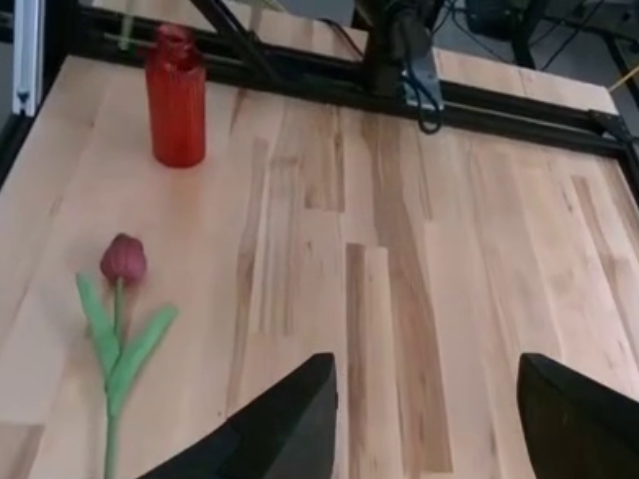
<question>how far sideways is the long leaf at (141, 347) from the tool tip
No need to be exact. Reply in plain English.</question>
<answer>21 centimetres to the left to line up with the long leaf at (141, 347).</answer>
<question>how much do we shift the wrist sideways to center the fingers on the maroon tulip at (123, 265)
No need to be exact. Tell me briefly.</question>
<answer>Probably 23 centimetres to the left.</answer>
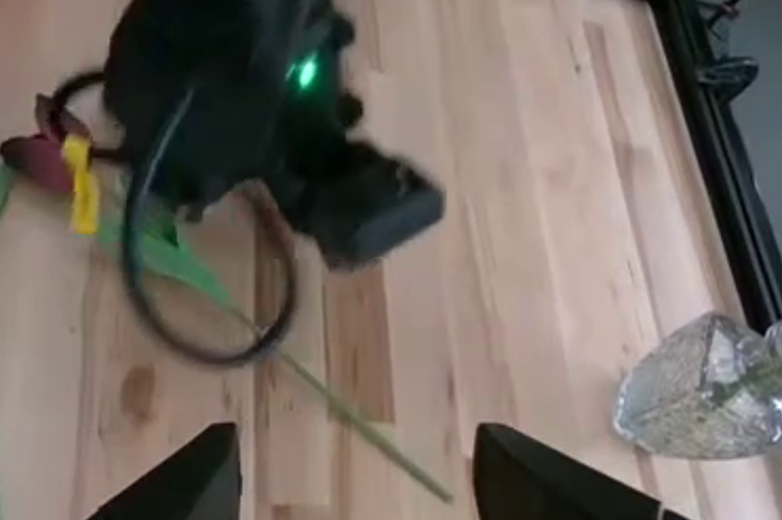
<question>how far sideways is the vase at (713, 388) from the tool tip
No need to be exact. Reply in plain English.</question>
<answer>22 centimetres to the right to line up with the vase at (713, 388).</answer>
